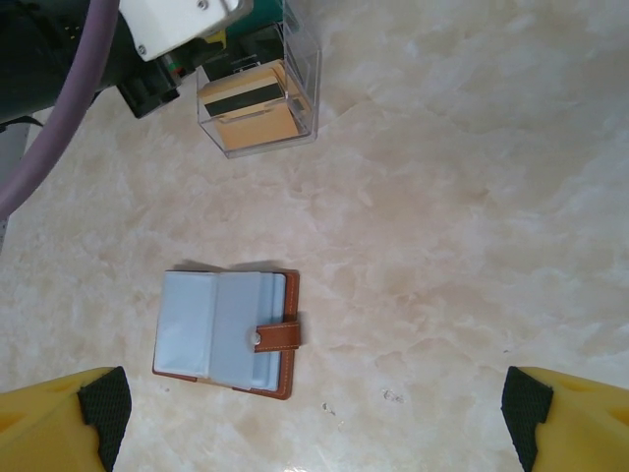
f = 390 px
[INFO] nearest pick (the point at [147, 56], the credit cards at pixel [246, 98]): The point at [147, 56]
[INFO] distance from camera to the point at [520, 299]: 244 millimetres
[INFO] the credit cards at pixel [246, 98] ↔ the point at [304, 241] distance: 133 millimetres
[INFO] the point at [189, 155]–the point at [324, 306] distance: 241 millimetres
[INFO] nearest pick (the point at [393, 330], the point at [304, 241]): The point at [393, 330]
